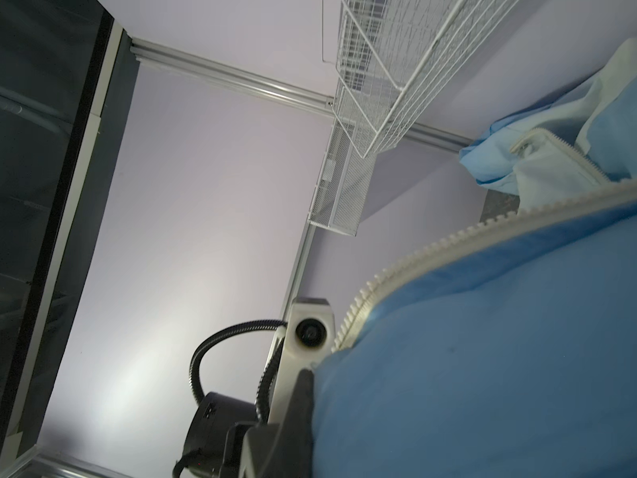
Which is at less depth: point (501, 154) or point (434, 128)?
point (501, 154)

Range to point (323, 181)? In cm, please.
64.5

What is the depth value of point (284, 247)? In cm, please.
67.6

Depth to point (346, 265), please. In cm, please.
68.6

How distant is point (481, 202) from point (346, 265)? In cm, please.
34.4

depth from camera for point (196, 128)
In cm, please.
67.7

